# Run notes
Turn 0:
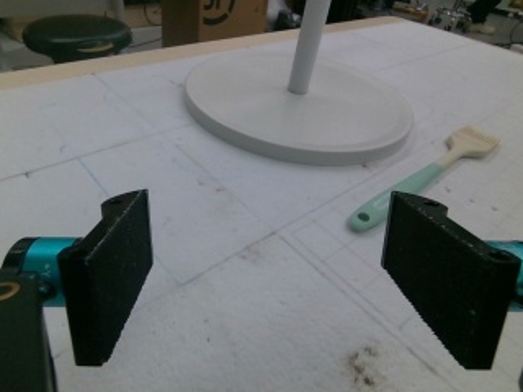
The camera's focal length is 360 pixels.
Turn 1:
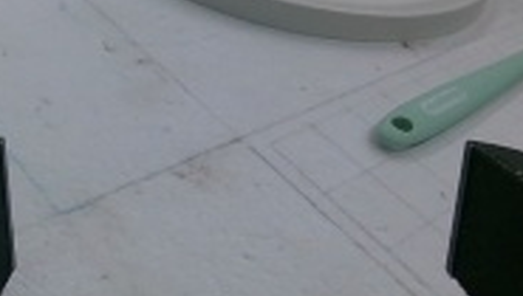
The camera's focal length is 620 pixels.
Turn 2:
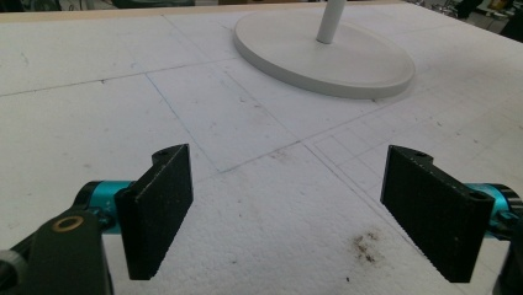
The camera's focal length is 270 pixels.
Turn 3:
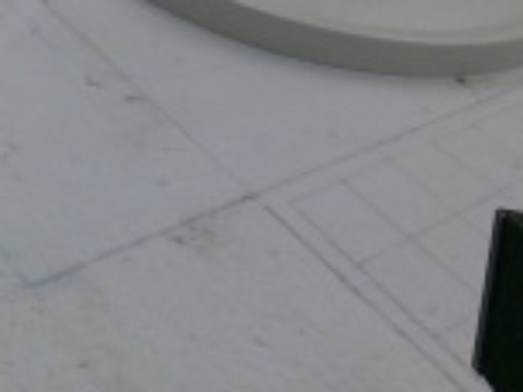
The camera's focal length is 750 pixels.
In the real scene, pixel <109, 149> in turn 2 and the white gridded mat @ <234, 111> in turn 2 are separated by 0.089 meters, point to point.
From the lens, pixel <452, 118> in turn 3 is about 0.244 meters away.
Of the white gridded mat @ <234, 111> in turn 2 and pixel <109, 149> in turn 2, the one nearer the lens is pixel <109, 149> in turn 2.
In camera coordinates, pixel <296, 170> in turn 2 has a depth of 0.169 meters.
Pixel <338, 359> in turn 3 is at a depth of 0.159 meters.
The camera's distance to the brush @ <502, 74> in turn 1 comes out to 0.255 meters.
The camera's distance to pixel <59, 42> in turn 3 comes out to 0.225 meters.
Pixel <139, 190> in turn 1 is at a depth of 0.167 meters.
